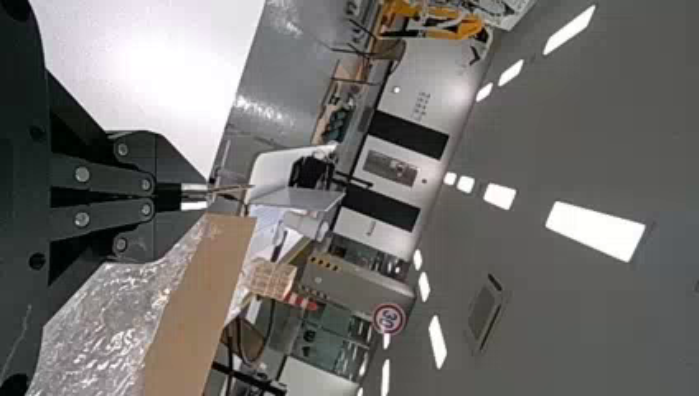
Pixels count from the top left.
Operator: In the real world, how wide is the round sign at (389, 314)?
(a) 0.89 meters
(b) 0.43 meters
Robot: b
Operator: Looking at this photo, what's the depth of the round sign at (389, 314)?
(a) 9.69 meters
(b) 4.96 meters
Robot: b
